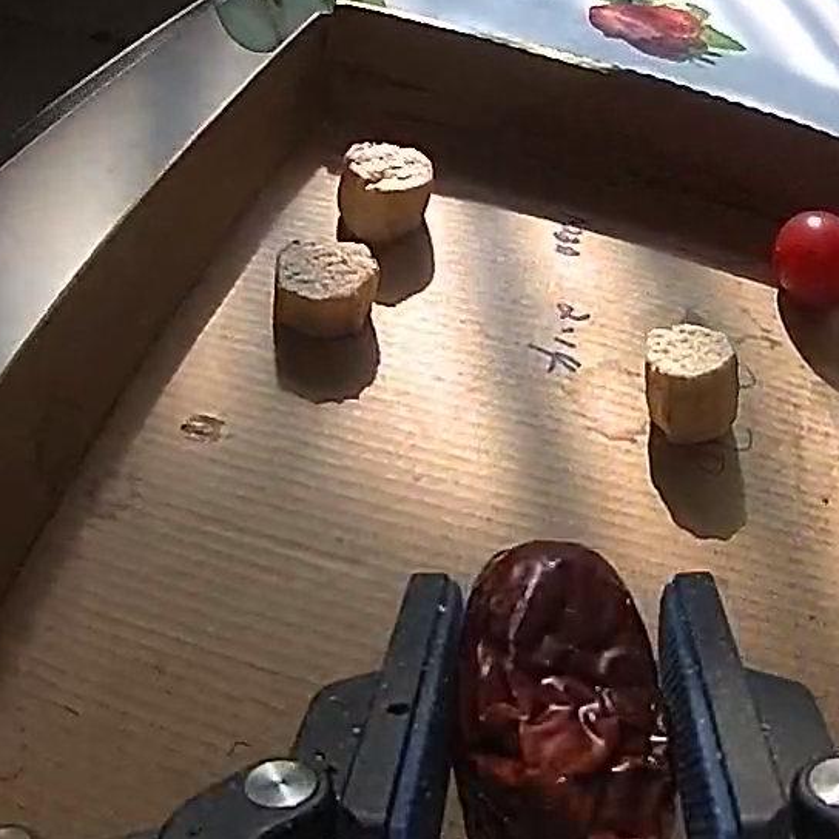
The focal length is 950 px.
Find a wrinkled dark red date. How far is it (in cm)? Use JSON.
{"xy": [563, 739], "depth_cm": 9.8}
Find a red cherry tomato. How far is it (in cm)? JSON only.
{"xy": [819, 258], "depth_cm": 28.5}
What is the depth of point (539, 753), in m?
0.097
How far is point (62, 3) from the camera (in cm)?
164.7
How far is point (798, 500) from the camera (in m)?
0.242
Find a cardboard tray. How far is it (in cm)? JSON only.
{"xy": [178, 523], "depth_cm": 20.0}
